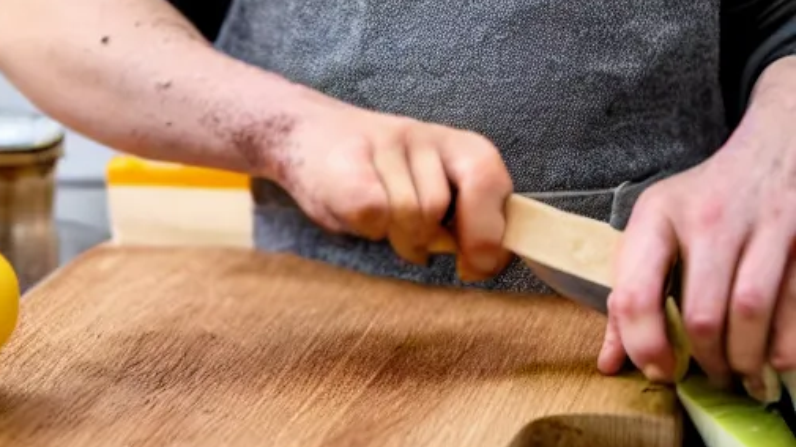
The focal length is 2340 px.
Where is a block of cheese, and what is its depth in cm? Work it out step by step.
Position in the image: (177, 203)
Edge pixels: (107, 194), (251, 216)
Size in the image = sqrt((251 - 107)^2 + (216 - 194)^2) = 146 px
Actual size: about 9.4 cm
Depth = focal length * actual size / size in the image = 2340 * 9.4 / 146 = 150.7 cm
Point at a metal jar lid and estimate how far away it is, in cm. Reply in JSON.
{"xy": [0, 137], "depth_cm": 154.0}
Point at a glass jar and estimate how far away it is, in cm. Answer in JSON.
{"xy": [3, 186], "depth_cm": 154.4}
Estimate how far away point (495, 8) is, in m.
1.359
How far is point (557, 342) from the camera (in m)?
1.325
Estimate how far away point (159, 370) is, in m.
1.268
